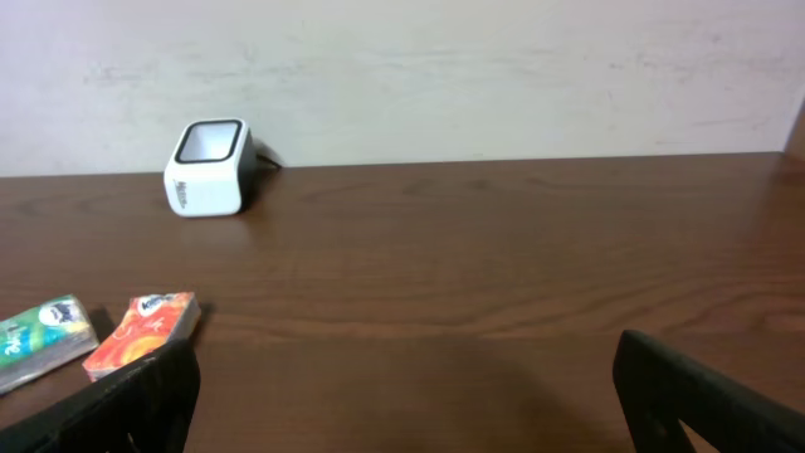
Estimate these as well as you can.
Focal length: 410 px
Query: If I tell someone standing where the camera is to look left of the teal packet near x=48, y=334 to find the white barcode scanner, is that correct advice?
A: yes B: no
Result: B
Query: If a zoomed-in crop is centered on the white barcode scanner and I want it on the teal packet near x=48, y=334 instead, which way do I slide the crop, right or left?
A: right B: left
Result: B
